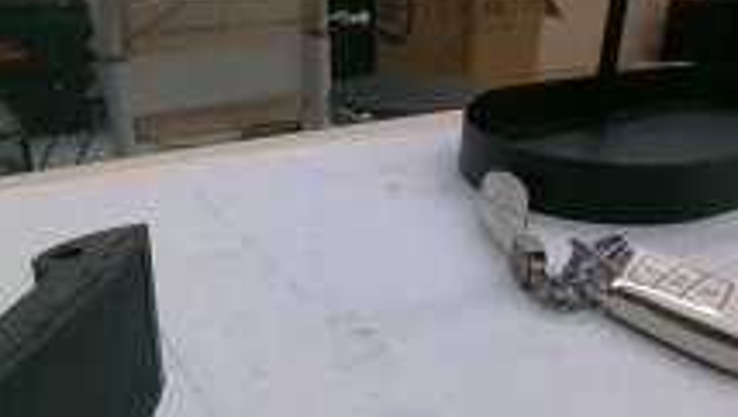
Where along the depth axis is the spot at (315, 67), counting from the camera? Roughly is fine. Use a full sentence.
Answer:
In camera coordinates, the spot at (315, 67) has a depth of 2.06 m.
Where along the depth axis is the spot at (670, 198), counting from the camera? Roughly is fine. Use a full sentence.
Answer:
In camera coordinates, the spot at (670, 198) has a depth of 0.34 m.
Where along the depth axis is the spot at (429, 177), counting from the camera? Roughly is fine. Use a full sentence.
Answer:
In camera coordinates, the spot at (429, 177) has a depth of 0.41 m.
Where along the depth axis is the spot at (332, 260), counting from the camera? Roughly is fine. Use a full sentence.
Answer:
In camera coordinates, the spot at (332, 260) has a depth of 0.31 m.
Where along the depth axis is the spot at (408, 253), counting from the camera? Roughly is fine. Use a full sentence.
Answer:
In camera coordinates, the spot at (408, 253) has a depth of 0.32 m.
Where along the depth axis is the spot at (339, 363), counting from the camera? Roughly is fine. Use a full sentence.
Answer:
In camera coordinates, the spot at (339, 363) has a depth of 0.24 m.
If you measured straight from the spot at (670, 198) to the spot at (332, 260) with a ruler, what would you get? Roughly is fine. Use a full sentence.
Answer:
Between the spot at (670, 198) and the spot at (332, 260), the distance is 0.16 m.
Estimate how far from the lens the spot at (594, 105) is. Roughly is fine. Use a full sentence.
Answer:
The scene depth at the spot at (594, 105) is 0.50 m.
